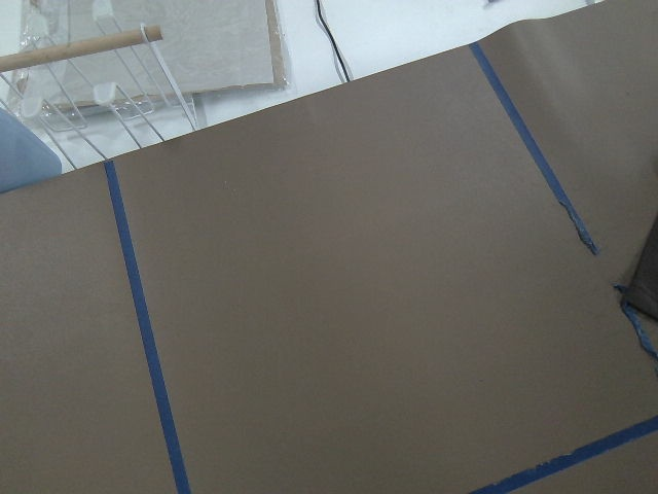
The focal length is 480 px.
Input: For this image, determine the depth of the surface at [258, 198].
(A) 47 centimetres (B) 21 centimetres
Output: A
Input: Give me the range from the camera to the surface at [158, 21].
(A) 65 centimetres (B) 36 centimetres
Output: A
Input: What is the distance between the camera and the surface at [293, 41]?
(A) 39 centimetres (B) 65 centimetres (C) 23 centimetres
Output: B
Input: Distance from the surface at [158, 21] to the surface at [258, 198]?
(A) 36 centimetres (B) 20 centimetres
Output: A
